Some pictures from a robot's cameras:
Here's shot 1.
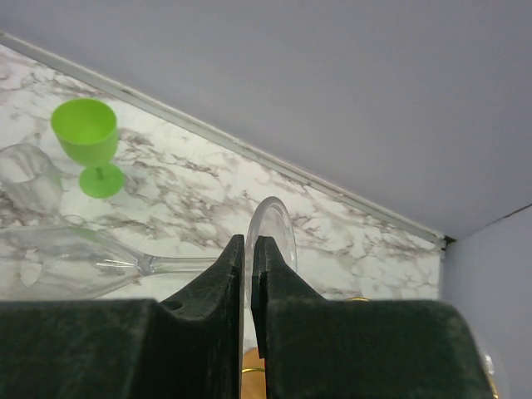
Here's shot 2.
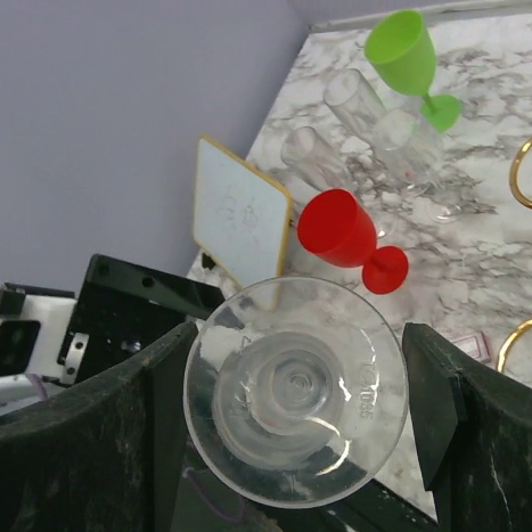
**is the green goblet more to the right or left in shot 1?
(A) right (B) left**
B

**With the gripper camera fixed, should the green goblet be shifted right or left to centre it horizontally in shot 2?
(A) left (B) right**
A

